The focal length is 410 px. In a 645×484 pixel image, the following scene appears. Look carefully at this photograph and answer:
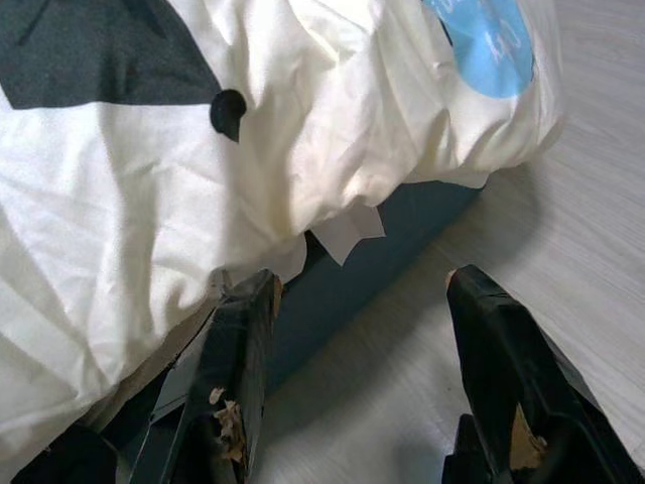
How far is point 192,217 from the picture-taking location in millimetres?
142

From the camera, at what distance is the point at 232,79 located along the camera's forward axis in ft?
0.442

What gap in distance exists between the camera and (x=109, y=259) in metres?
0.137

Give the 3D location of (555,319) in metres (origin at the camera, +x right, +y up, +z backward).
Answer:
(0.258, -0.089, -0.454)

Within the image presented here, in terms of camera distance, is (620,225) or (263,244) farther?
(620,225)

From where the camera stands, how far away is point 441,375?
1.533 ft

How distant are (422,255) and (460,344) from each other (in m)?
0.445

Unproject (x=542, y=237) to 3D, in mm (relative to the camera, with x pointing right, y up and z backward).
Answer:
(267, 2, -497)

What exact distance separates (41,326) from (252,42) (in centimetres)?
11.8

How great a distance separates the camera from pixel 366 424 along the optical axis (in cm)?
47.3

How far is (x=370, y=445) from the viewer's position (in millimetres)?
461

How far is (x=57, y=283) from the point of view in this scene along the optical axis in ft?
0.455

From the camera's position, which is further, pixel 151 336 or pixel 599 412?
pixel 151 336

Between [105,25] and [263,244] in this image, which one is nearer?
[105,25]

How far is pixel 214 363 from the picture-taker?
7.0 centimetres

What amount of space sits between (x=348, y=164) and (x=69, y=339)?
11.8 cm

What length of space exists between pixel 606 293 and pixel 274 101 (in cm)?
45.9
